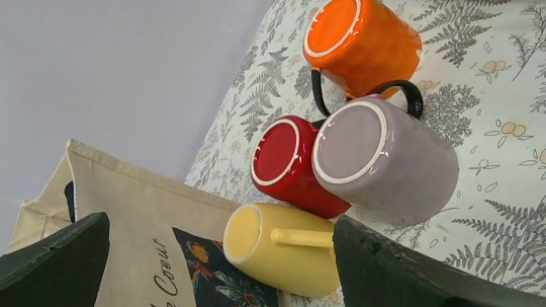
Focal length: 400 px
From the camera's view, to sweep the orange mug at pixel (x=358, y=45) away from the gripper, do you sweep to the left?
[A] yes
[B] no

[B] no

Ranking the objects by how close they appear to the image's bottom edge, closest first, does the yellow mug at pixel (x=277, y=243) rank above the red mug at pixel (x=281, y=159)?
[A] yes
[B] no

[A] yes

Moving sideways at a steady speed, the orange mug at pixel (x=358, y=45) would exit the picture slowest by heading which way, left or right?
[A] left
[B] right

[A] left

